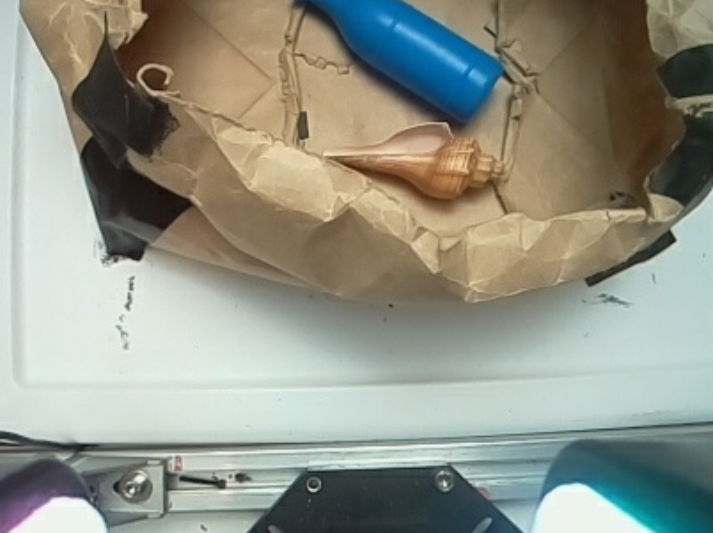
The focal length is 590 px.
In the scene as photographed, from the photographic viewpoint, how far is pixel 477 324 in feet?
1.074

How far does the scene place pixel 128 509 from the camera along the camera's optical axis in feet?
0.989

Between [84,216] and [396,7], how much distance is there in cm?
20.4

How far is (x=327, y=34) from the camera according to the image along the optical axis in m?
0.327

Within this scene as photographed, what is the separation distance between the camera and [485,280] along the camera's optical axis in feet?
0.712

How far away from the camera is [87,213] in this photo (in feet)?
1.038

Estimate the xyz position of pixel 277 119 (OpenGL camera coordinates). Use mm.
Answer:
(-42, 80, -316)

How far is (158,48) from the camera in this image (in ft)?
1.038

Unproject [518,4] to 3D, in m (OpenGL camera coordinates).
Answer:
(0.090, 0.146, -0.332)

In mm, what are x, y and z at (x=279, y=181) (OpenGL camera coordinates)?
(-27, 30, -205)

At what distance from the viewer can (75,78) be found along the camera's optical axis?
203 millimetres

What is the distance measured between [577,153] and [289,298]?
17.0 cm

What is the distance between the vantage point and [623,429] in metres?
0.330

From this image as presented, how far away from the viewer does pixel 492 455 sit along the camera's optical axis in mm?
321
